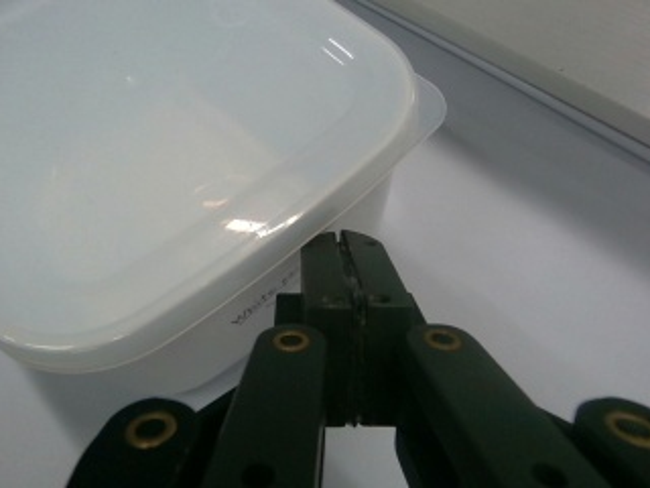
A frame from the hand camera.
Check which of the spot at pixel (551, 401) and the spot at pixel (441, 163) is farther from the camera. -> The spot at pixel (441, 163)
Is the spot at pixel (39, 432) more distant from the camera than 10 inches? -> No
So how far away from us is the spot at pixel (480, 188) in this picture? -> 6.7 inches
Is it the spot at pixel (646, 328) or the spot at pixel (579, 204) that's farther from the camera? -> The spot at pixel (579, 204)
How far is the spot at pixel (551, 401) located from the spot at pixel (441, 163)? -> 3.6 inches
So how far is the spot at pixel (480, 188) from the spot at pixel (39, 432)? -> 6.7 inches
